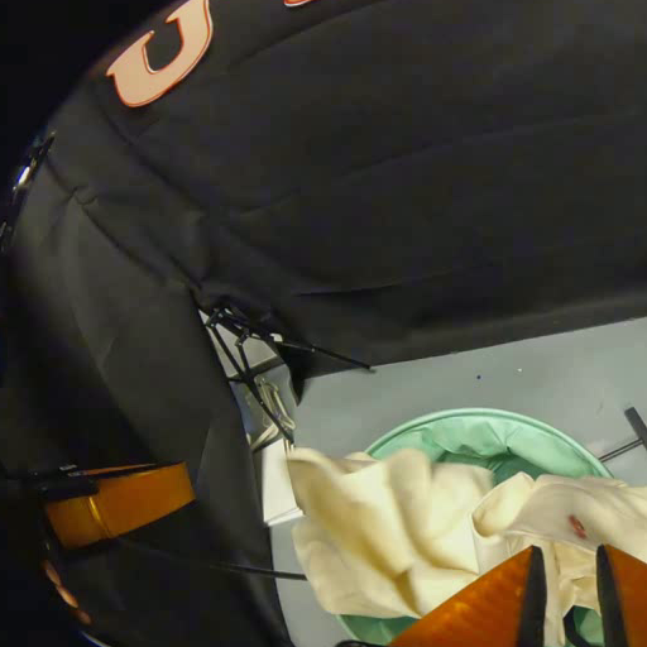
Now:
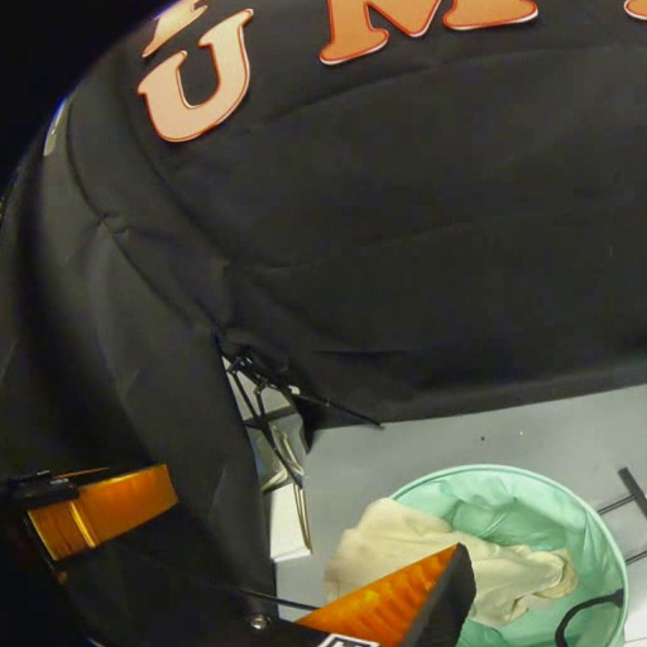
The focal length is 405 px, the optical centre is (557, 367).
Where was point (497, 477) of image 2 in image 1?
[487, 423]
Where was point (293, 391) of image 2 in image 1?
[276, 338]
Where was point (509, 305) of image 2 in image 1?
[502, 231]
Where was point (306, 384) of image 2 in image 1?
[290, 330]
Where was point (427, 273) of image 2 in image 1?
[409, 200]
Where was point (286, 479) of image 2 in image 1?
[276, 435]
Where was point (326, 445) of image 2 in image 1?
[316, 394]
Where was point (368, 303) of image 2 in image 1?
[347, 239]
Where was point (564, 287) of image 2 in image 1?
[562, 210]
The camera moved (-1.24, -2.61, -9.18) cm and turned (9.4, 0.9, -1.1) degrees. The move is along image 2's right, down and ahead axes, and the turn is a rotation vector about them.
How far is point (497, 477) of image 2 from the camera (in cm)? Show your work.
In image 1: (487, 423)
Lens distortion: too large to triangulate
Depth by eye ≈ 59.9 cm
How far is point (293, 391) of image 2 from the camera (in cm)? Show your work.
In image 1: (276, 338)
Lens distortion: too large to triangulate
Depth by eye ≈ 103.5 cm
